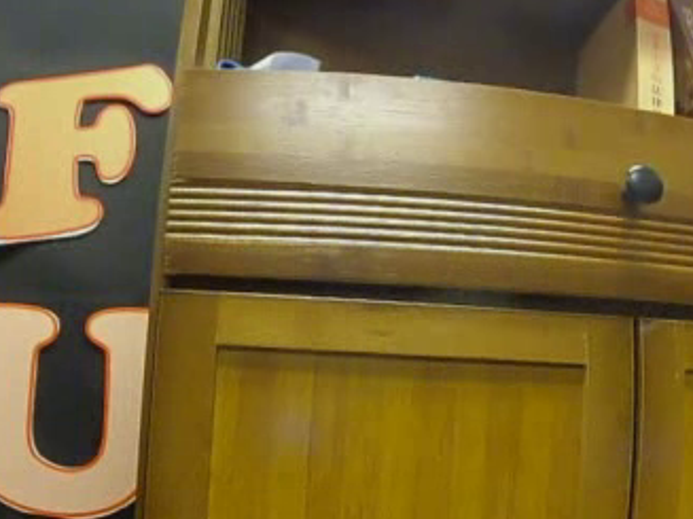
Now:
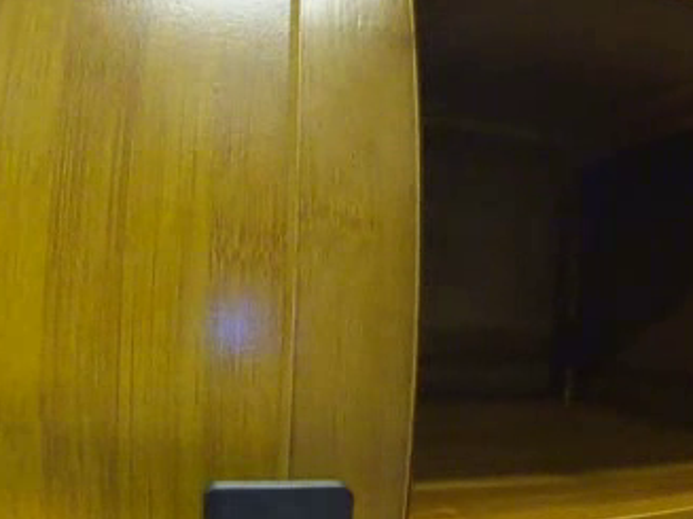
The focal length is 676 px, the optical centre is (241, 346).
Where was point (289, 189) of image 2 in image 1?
[577, 493]
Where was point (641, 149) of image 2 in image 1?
out of view
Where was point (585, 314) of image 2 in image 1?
out of view
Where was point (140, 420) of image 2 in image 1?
out of view
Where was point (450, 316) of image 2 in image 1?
hidden
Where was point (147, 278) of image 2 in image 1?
out of view
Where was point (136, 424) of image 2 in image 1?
out of view
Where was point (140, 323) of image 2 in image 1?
out of view
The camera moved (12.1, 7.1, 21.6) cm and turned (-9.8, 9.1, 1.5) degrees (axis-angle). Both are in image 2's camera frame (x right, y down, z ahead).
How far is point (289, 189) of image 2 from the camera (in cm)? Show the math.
Same point in image 1: (577, 493)
Lens distortion: too large to triangulate
Estimated depth ≈ 15.9 cm
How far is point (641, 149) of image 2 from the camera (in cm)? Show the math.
Same point in image 1: out of view, so can't triangulate
Estimated depth ≈ 42.1 cm
